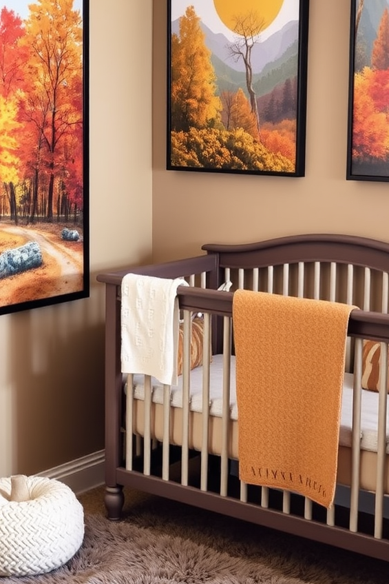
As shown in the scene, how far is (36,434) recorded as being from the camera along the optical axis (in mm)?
3283

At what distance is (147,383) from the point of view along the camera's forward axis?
2.99 m

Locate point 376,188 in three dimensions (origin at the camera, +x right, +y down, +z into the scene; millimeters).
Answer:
(572, -324, 3123)

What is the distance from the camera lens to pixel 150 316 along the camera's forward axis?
2936 millimetres

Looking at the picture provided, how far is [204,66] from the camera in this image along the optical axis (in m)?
3.41

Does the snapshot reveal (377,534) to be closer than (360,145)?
Yes

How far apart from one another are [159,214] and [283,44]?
2.61ft

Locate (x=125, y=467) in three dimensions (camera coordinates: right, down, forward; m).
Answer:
(-0.22, 0.55, 3.14)

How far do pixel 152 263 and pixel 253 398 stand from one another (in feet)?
3.62

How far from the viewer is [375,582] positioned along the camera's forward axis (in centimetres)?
274

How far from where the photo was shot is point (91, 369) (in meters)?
3.48

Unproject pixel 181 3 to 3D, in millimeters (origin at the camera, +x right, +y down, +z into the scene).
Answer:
(-45, -991, 3422)

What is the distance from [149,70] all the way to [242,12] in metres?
0.45

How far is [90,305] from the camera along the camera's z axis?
3424 mm

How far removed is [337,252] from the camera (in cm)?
317

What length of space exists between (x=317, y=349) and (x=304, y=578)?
66 cm

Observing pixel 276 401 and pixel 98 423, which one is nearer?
pixel 276 401

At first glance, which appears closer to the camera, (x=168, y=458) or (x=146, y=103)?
(x=168, y=458)

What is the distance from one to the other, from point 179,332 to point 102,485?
0.83 metres

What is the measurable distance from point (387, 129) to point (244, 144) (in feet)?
1.73

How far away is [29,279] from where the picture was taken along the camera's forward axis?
3.13 meters
